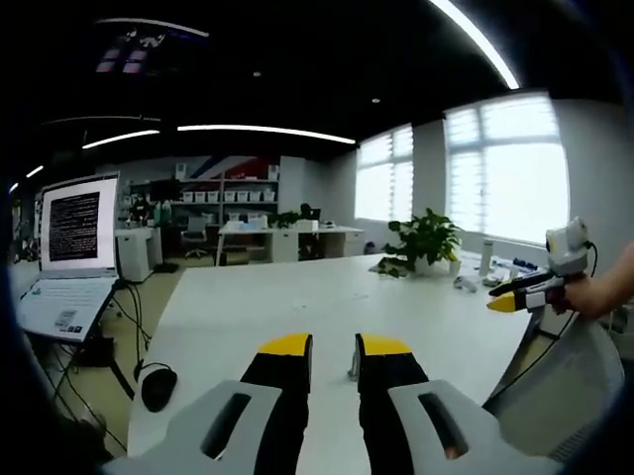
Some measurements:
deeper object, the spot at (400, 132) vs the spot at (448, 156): the spot at (400, 132)
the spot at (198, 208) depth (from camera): 4.79 meters
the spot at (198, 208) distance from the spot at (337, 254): 3.97 meters
